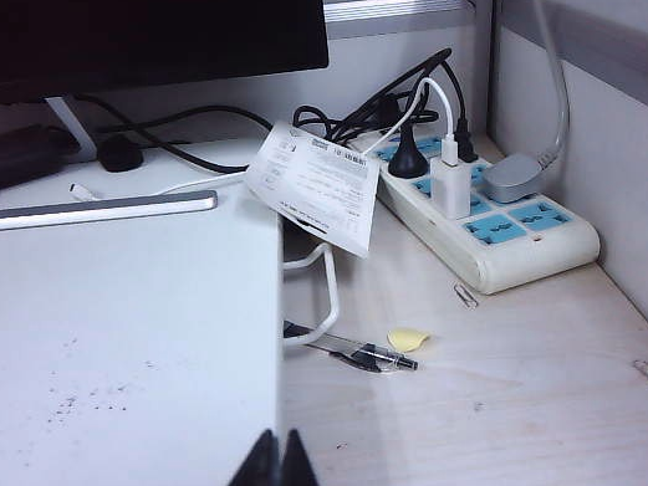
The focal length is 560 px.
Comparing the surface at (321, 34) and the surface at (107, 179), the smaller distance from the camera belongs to the surface at (321, 34).
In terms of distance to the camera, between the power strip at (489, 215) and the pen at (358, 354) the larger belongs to the power strip.
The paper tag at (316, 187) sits 448 mm from the camera.
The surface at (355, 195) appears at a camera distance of 459 mm.
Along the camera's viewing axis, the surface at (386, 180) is 505 mm out.
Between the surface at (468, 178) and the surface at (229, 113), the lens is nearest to the surface at (468, 178).
